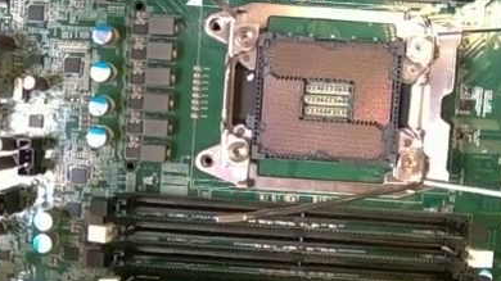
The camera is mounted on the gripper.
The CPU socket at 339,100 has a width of 9 cm.
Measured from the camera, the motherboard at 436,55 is 20 cm away.
